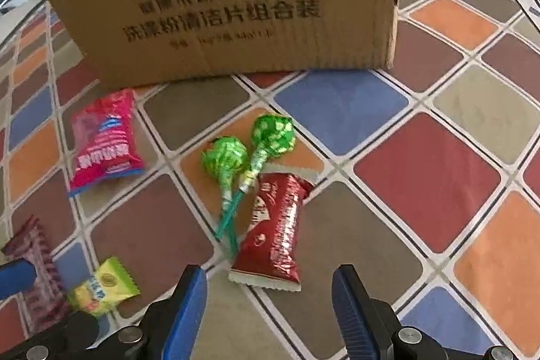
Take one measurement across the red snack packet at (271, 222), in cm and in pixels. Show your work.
Physical size: about 5.5 cm
Endpoints: (264, 287), (277, 172)
Apparent size = sqrt((277 - 264)^2 + (287 - 172)^2) = 116 px
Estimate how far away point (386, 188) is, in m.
0.165
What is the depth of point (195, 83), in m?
0.237
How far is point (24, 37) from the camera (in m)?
0.446
